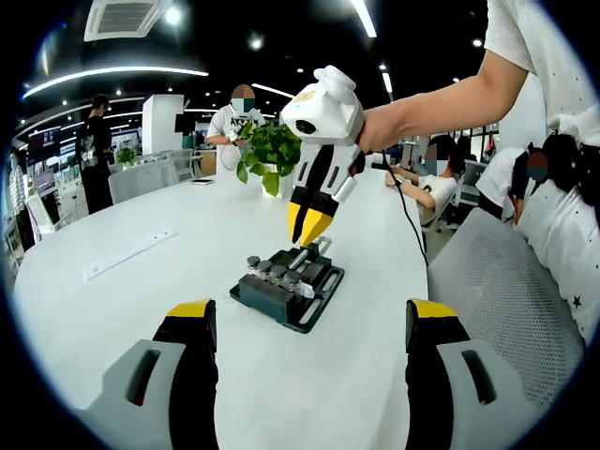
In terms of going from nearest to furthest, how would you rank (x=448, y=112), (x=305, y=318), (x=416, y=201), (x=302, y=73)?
(x=448, y=112) → (x=305, y=318) → (x=416, y=201) → (x=302, y=73)

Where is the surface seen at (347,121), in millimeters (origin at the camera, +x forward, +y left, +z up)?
(186, -42, 101)

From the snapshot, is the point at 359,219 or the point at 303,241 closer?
the point at 303,241

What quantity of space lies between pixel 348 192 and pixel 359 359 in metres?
0.204

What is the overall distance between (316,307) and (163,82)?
229.40 inches

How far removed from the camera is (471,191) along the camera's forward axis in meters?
1.728

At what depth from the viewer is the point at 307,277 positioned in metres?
0.300

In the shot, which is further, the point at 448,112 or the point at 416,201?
the point at 416,201

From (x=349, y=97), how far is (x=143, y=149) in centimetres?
601.6

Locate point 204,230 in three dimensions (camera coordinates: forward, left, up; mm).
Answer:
(494, 279, -32)

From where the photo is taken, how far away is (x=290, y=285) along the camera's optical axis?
0.245 m

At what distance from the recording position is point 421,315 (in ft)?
0.268

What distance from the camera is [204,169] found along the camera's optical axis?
146.75 inches

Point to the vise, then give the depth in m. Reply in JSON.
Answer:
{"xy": [304, 304], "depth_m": 0.265}

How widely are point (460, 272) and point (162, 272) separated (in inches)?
21.75

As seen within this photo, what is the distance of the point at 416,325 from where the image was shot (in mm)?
76

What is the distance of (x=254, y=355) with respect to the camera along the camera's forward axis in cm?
19.2

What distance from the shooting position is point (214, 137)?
4.610 ft
